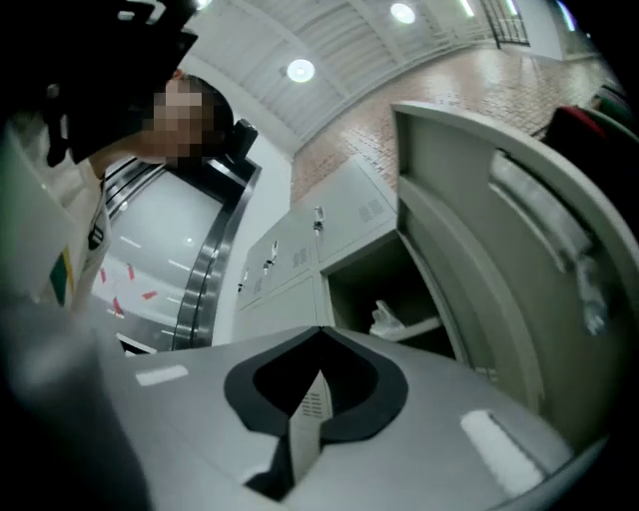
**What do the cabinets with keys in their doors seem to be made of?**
They seem to be made of painted metal.

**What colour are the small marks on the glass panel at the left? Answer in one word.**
Red

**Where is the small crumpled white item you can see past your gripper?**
inside the open compartment

**Is the spot at (x=392, y=319) nearer than 21cm to the camera or not? Yes or no?**
No.

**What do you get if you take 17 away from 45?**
28

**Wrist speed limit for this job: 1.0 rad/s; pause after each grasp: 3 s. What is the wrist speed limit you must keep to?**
1.0 rad/s

